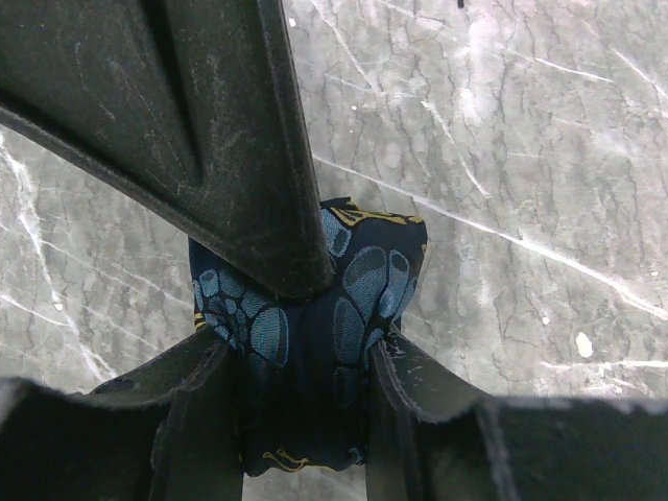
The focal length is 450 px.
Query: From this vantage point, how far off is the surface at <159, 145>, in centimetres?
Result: It's 9.1 cm away.
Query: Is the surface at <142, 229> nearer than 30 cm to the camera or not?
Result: Yes
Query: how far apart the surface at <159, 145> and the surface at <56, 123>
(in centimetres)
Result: Somewhere around 1.9 cm.
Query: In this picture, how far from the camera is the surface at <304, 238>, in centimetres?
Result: That's 10.0 cm.
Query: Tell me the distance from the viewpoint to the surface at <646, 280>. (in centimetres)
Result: The surface at <646, 280> sits about 16.4 cm away.
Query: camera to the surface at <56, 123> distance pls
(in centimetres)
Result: Depth: 8.7 cm.
